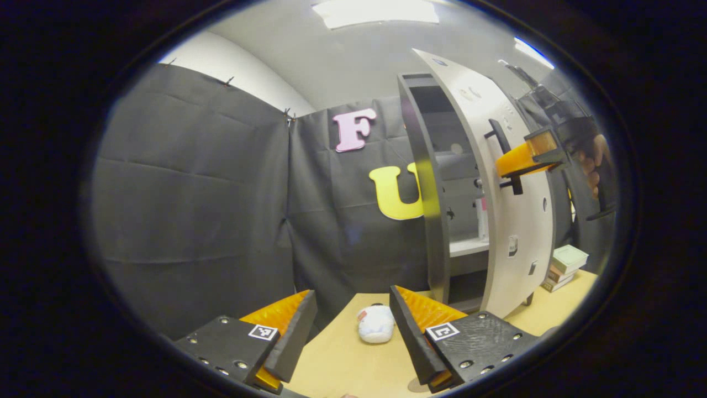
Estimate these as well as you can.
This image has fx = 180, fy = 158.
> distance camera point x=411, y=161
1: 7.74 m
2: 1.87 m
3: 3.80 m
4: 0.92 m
4: 0.92 m
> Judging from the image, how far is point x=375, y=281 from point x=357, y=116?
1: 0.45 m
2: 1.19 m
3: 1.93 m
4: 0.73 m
2: 1.19 m
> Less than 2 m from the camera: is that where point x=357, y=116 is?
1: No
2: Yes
2: Yes
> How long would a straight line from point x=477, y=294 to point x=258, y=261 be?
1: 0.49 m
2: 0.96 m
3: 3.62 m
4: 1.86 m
2: 0.96 m
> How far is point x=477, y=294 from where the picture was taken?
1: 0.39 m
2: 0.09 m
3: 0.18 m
1: 0.39 m
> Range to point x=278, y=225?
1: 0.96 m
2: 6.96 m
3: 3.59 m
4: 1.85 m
1: 0.96 m
